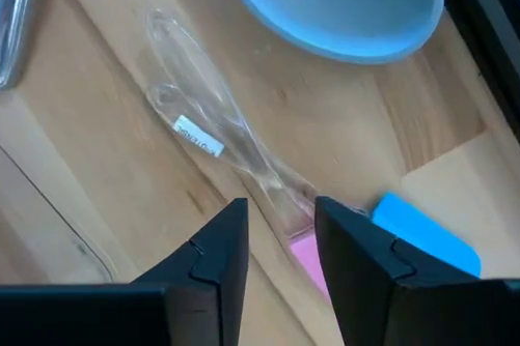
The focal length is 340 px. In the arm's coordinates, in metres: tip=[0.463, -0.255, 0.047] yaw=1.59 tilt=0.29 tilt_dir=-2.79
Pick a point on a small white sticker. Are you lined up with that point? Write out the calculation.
Small white sticker: pixel (185, 126)
Going straight down, the gripper lands at: (289, 188)
Error right in the picture: about -0.047 m
Error up in the picture: about 0.028 m
Picture right, in the arm's axes = (cos(yaw), sin(yaw)) = (cos(1.59), sin(1.59)) = (-0.019, 1.000)
Picture up, in the arm's axes = (-sin(yaw), cos(yaw)) = (-1.000, -0.019)
Move = error right * picture right + error up * picture up = -0.047 * (-0.019, 1.000) + 0.028 * (-1.000, -0.019) = (-0.027, -0.048) m
New position = tip + move = (0.463, -0.255) + (-0.027, -0.048) = (0.436, -0.303) m
Length of the move = sqrt((-0.027)^2 + (-0.048)^2) = 0.055 m
Lined up (within 0.02 m)? 0.055 >= 0.02, so no
